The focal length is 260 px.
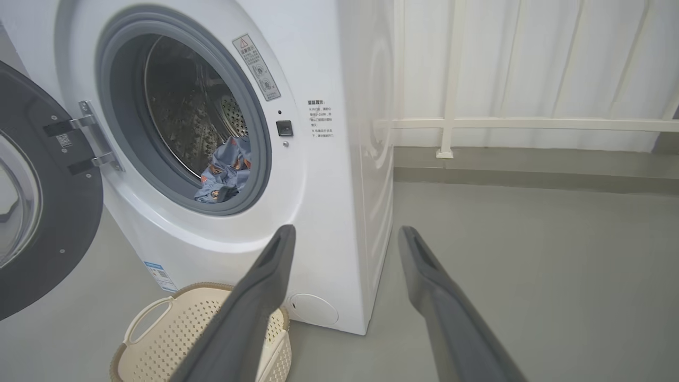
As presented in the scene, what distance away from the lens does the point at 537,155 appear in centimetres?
116.5

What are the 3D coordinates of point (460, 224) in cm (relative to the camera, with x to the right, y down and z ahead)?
(43.6, 4.4, 92.1)

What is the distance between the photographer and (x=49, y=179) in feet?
1.468

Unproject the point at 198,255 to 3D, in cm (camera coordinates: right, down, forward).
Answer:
(-32.4, 10.1, 59.8)

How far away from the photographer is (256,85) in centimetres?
36.0

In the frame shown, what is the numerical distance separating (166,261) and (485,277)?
0.850m

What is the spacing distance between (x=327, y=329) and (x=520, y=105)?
46.92 inches

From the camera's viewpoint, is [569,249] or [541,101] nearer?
[569,249]

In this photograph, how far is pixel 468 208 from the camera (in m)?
1.003

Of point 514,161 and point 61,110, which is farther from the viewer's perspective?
point 514,161

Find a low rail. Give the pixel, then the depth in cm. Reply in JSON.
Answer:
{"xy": [531, 124], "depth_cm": 108.1}

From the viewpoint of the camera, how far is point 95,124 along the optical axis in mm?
487

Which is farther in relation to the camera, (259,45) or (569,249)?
(569,249)

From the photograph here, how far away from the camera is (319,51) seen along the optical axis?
297mm

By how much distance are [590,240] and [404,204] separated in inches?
23.83

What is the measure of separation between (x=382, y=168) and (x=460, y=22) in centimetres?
79.9

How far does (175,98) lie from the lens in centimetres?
69.3

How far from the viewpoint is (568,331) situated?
0.555 m
